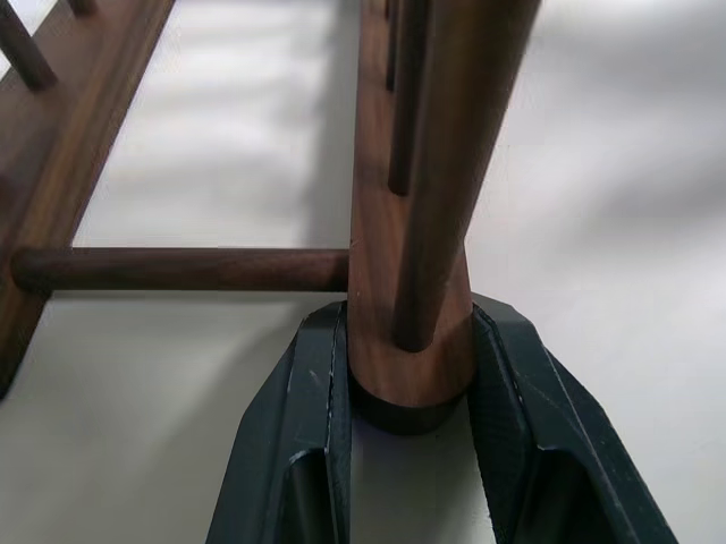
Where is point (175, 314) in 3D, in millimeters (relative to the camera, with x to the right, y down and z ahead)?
(-46, 10, 108)

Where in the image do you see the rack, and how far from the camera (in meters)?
(415, 227), 0.059 meters

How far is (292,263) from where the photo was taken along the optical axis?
0.098m

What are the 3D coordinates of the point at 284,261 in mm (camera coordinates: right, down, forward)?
(-18, -3, 103)

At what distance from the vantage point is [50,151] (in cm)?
11.6

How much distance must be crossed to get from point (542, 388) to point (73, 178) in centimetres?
12.3

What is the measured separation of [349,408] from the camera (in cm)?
8.2

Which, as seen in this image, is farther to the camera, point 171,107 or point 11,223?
point 171,107

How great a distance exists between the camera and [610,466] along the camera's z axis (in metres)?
0.057

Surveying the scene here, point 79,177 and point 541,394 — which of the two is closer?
point 541,394

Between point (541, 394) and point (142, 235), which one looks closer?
point (541, 394)

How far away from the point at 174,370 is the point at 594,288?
0.101 meters

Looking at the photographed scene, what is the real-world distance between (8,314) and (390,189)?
3.44 inches

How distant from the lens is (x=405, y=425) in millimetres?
81

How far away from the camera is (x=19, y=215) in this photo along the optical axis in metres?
0.103

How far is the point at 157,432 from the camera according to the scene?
0.304 ft

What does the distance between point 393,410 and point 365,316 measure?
18mm

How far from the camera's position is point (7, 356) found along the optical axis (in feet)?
0.300
